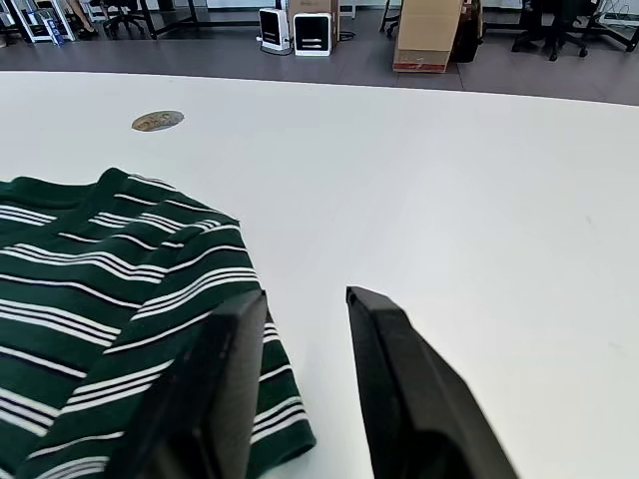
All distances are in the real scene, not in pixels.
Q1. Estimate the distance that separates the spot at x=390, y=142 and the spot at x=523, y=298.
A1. About 184 mm

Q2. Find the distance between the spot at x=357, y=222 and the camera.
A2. About 218 mm

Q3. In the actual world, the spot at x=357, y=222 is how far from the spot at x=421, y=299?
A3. About 73 mm

